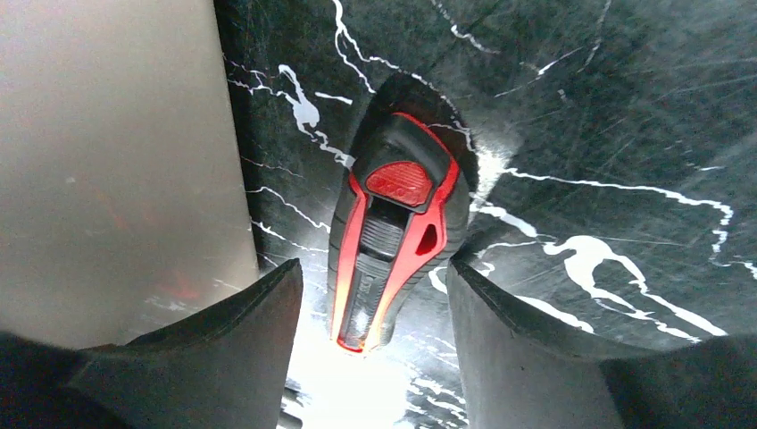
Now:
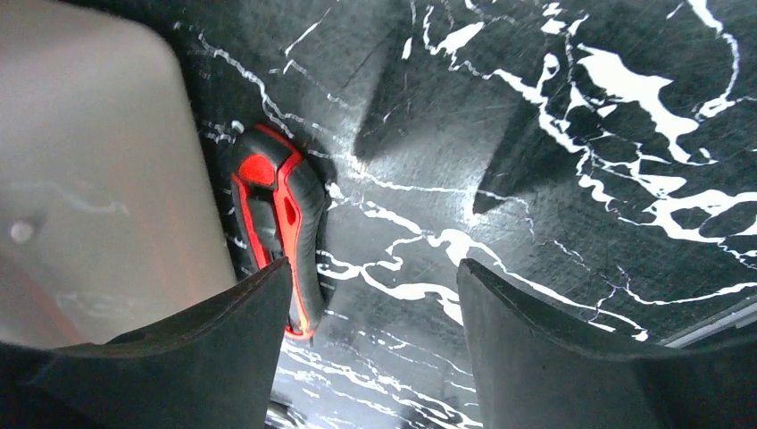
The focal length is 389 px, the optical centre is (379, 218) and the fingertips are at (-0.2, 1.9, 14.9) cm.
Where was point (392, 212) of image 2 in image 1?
[501, 208]
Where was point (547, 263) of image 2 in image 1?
[713, 288]
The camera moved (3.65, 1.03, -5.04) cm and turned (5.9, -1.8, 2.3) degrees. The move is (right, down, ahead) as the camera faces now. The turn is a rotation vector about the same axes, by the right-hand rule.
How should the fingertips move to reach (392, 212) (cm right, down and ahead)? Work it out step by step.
Same point in image 1: (501, 208)
Lens distortion: small
Corrected for the turn = (501, 208) rotated by (-5.9, 1.8, -2.3) degrees = (515, 243)
Disparity in x = 515 - 392 = 123 px
Pixels from centre = 515 - 379 = 136 px
Depth = (focal length * move right - pixels from centre * move ahead) / disparity = (389 * 3.65 - 136 * (-5.04)) / 123 = (1419.85 - (-685.44)) / 123 = 2105.29 / 123 = 17.1 cm
Right of the camera = (x - centre x) * depth / focal length = (392 - 379) * 17.1 / 389 = 0.6 cm
Down from the camera = (y - centre y) * depth / focal length = (212 - 218) * 17.1 / 389 = -0.3 cm
From the fingertips = (right, down, depth) - fingertips = (0.6, -0.3, 17.1) - (-0.2, 1.9, 14.9) = (0.8, -2.2, 2.2) cm
If I closed now, would that point be between the fingertips? no
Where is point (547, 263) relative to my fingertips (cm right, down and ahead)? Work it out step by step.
Same point in image 1: (713, 288)
Lens distortion: small
Corrected for the turn = (713, 288) rotated by (-5.9, 1.8, -2.3) degrees = (746, 318)
Disparity in x = 746 - 547 = 199 px
Pixels from centre = 746 - 379 = 367 px
Depth = (focal length * move right - pixels from centre * move ahead) / disparity = (389 * 3.65 - 367 * (-5.04)) / 199 = (1419.85 - (-1849.68)) / 199 = 3269.53 / 199 = 16.4 cm
Right of the camera = (x - centre x) * depth / focal length = (547 - 379) * 16.4 / 389 = 7.1 cm
Down from the camera = (y - centre y) * depth / focal length = (263 - 218) * 16.4 / 389 = 1.9 cm
From the fingertips = (right, down, depth) - fingertips = (7.1, 1.9, 16.4) - (-0.2, 1.9, 14.9) = (7.3, 0.0, 1.5) cm
If I closed now, would that point be between the fingertips? no
